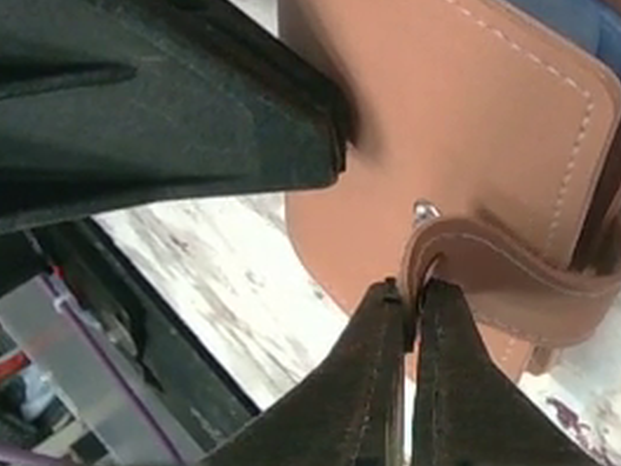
[INFO] pixel (x=271, y=161) depth (from camera): 16cm
[INFO] nearest to cam (pixel (x=15, y=281)|pixel (x=448, y=349)): pixel (x=448, y=349)
[INFO] Distance (pixel (x=15, y=281), pixel (x=271, y=161)): 40cm
[INFO] pixel (x=589, y=41) depth value: 12cm
